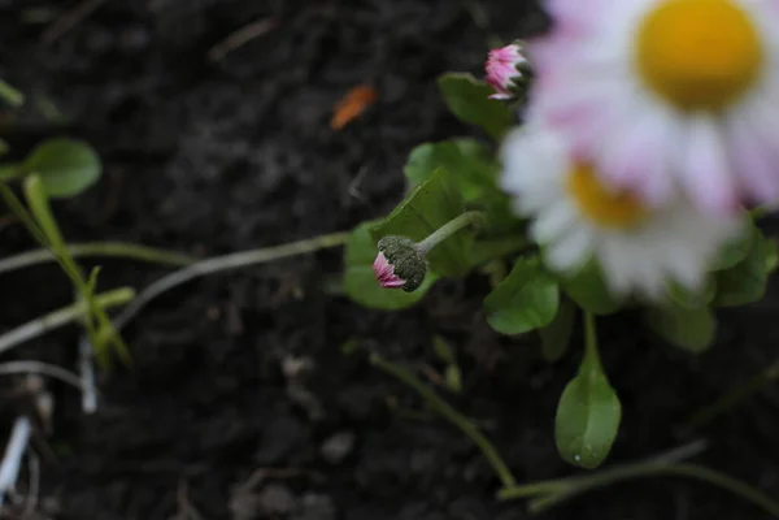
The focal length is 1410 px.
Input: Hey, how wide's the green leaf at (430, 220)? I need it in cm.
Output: 1.6 cm
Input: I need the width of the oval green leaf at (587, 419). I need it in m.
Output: 0.011 m
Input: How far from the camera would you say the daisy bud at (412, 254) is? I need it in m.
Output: 0.225 m
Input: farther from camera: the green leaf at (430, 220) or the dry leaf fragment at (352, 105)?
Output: The dry leaf fragment
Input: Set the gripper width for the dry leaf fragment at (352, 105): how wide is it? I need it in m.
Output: 0.005 m
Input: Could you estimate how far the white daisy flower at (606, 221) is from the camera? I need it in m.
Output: 0.199 m
